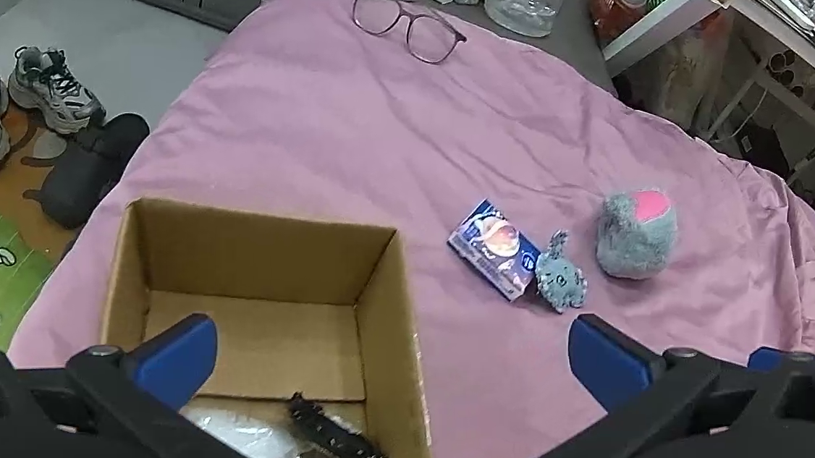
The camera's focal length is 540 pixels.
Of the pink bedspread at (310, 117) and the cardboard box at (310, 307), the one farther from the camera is the pink bedspread.
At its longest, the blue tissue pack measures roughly 7.3 centimetres.
